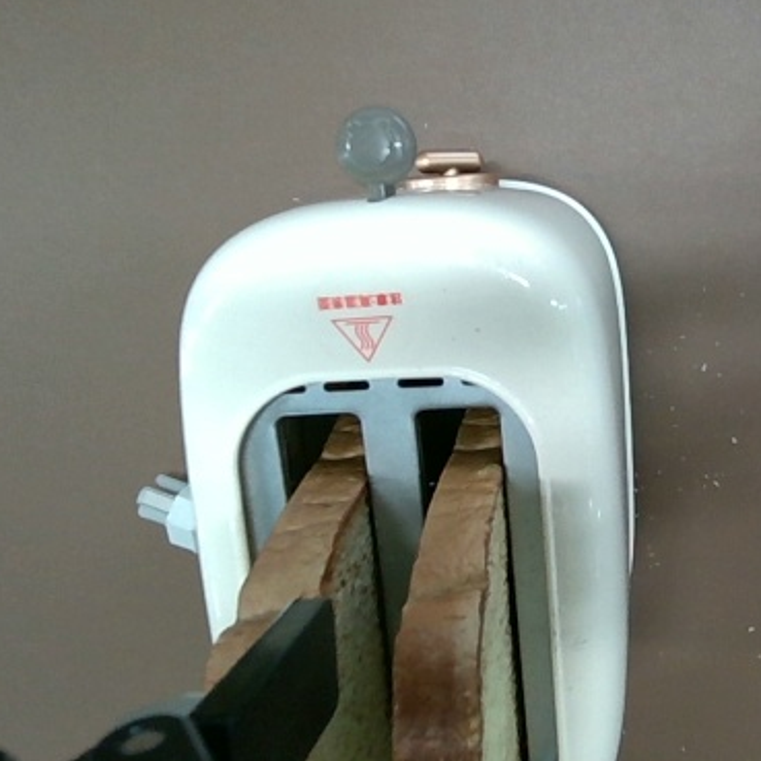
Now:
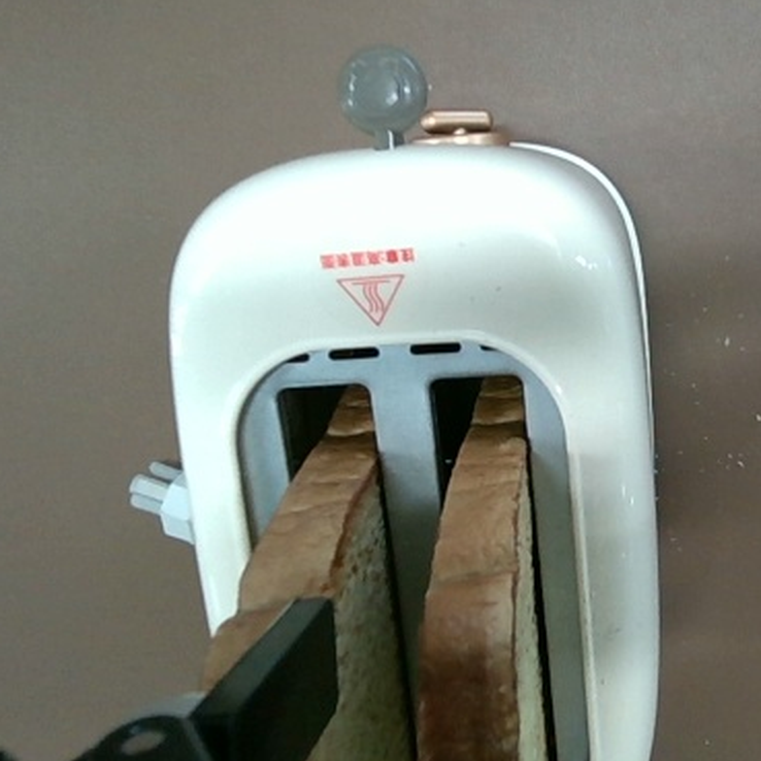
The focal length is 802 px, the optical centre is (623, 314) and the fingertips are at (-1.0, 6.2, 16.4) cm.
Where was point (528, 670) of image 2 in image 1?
[498, 677]
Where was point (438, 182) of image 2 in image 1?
[425, 231]
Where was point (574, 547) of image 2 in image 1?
[545, 565]
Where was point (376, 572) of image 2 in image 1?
[363, 585]
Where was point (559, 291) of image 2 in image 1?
[533, 332]
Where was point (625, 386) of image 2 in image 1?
[595, 416]
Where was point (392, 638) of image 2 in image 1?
[378, 645]
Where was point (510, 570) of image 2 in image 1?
[479, 587]
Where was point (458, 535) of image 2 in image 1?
[435, 554]
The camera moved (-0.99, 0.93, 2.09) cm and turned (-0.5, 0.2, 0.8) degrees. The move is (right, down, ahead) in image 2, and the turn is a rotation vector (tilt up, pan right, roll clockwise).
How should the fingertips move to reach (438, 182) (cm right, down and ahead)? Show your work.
In image 1: (425, 231)
Lens distortion: small
With the camera's turn undone = (425, 231) rotated by (0.5, -0.2, -0.8) degrees = (421, 227)
Parallax in y = 227 - 182 = 45 px
Pixels from centre = 227 - 314 = -87 px
Depth = (focal length × move down - pixels from centre × move ahead) / parallax = (802 × 0.93 - (-87) × 2.09) / 45 = (745.86 - (-181.83)) / 45 = 927.69 / 45 = 20.6 cm
Right of the camera = (x - centre x) × depth / focal length = (438 - 623) × 20.6 / 802 = -4.8 cm
Down from the camera = (y - centre y) × depth / focal length = (182 - 314) × 20.6 / 802 = -3.4 cm
Offset = (right, down, depth) - fingertips = (-4.8, -3.4, 20.6) - (-1.0, 6.2, 16.4) = (-3.8, -9.6, 4.2) cm
Would the fingertips close on that exact spot? no
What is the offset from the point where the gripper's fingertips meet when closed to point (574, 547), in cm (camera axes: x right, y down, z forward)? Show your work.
In image 1: (545, 565)
Lens distortion: small
With the camera's turn undone = (545, 565) rotated by (0.5, -0.2, -0.8) degrees = (546, 559)
Parallax in x = 546 - 574 = -28 px
Pixels from centre = 546 - 623 = -77 px
Depth = (focal length × move right - pixels from centre × move ahead) / parallax = (802 × (-0.99) - (-77) × 2.09) / (-28) = (-793.98 - (-160.93)) / (-28) = -633.05 / (-28) = 22.6 cm
Right of the camera = (x - centre x) × depth / focal length = (574 - 623) × 22.6 / 802 = -1.4 cm
Down from the camera = (y - centre y) × depth / focal length = (547 - 314) × 22.6 / 802 = 6.6 cm
Offset = (right, down, depth) - fingertips = (-1.4, 6.6, 22.6) - (-1.0, 6.2, 16.4) = (-0.4, 0.4, 6.2) cm
Would the fingertips close on that exact spot? no
